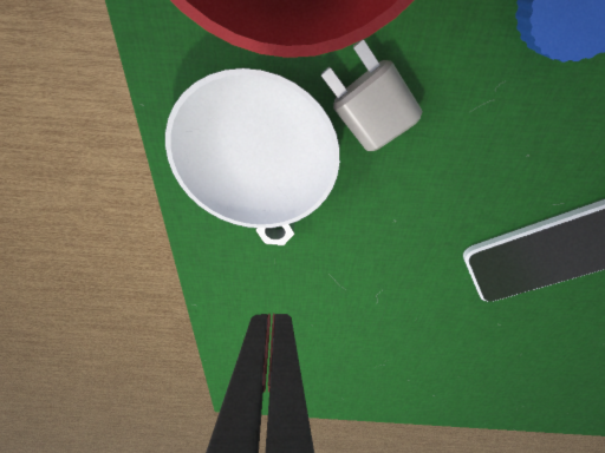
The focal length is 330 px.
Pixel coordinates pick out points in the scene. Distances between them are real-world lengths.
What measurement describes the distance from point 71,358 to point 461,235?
2494 millimetres

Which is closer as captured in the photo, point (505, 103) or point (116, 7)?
point (116, 7)

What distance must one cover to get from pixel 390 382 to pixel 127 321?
1.739 metres

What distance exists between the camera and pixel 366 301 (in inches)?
12.94

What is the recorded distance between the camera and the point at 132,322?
1.782m

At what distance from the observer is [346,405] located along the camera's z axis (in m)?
0.476

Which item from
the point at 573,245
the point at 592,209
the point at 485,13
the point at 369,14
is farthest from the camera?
the point at 573,245

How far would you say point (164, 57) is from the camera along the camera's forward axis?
19.5 cm

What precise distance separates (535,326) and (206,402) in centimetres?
252.0

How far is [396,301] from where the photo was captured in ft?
1.073

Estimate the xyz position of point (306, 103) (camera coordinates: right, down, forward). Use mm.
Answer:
(2, -71, 190)

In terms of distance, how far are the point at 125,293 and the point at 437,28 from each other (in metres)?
1.779

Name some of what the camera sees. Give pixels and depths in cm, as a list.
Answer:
- phone (539, 254): 27.0 cm
- plug (375, 102): 18.9 cm
- nut (277, 234): 27.0 cm
- bowl (252, 148): 22.5 cm

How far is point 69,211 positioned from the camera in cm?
131.7

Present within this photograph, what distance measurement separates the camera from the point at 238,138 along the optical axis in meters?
0.221

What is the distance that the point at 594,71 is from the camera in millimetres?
191

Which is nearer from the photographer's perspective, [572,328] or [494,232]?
[494,232]

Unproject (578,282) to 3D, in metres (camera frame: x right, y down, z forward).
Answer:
(0.251, 0.051, 0.301)
